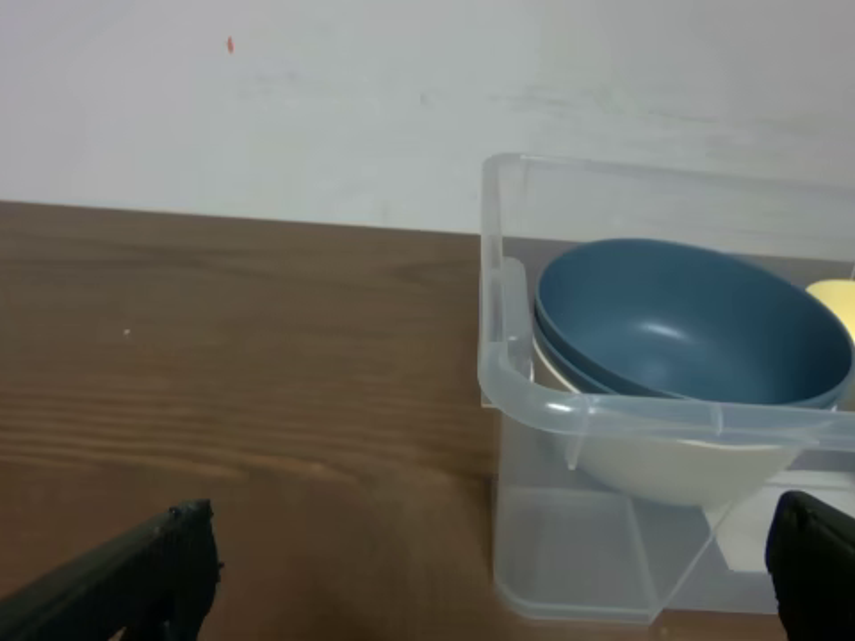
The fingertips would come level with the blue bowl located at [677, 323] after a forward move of 26.7 centimeters.
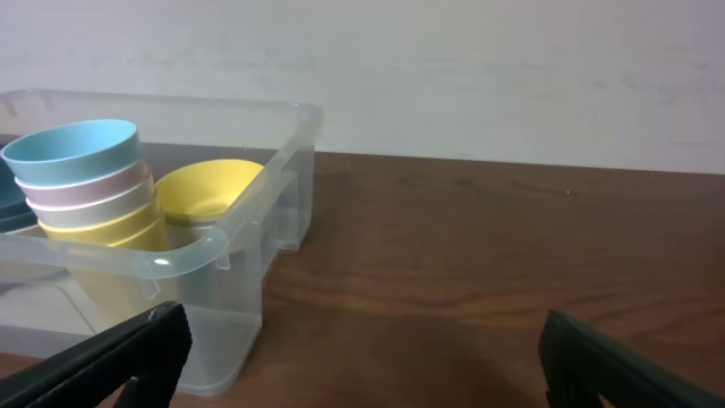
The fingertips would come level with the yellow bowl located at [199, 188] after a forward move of 28.8 centimeters.
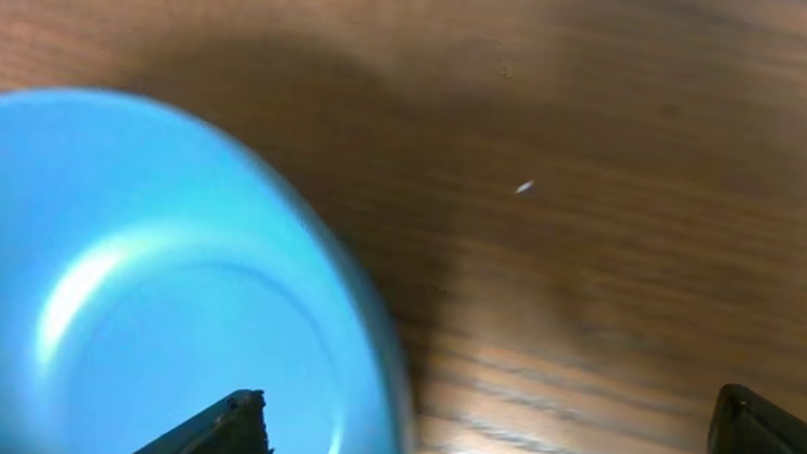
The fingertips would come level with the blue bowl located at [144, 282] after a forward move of 8.6 centimeters.
